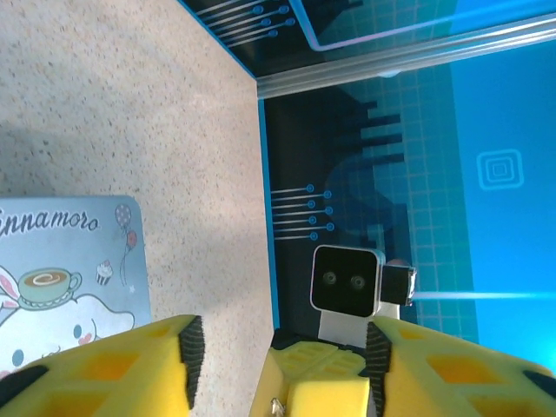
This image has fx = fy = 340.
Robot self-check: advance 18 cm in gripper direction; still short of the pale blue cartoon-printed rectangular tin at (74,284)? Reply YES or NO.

NO

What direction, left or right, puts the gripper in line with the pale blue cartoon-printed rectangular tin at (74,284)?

Left, judging by the image.

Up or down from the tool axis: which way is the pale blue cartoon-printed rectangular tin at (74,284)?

Move the gripper down.

